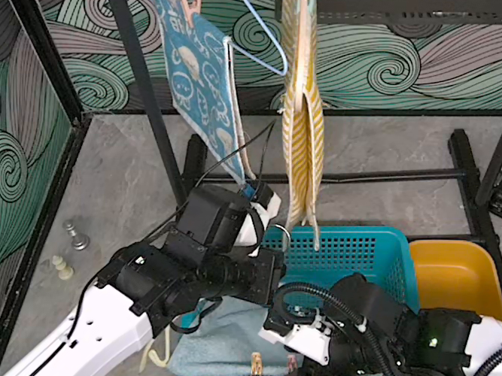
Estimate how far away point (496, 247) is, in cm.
98.2
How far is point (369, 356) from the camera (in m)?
0.63
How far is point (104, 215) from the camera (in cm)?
107.0
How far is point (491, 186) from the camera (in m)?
0.98
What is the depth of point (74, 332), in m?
0.47
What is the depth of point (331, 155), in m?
1.17
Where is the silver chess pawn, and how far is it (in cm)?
(80, 242), 100.4 cm
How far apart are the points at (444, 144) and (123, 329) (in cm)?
85.2
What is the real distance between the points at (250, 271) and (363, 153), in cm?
55.9
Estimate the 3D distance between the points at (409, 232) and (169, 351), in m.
0.49
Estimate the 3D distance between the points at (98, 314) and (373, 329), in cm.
27.3
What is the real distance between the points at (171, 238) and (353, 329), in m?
0.22
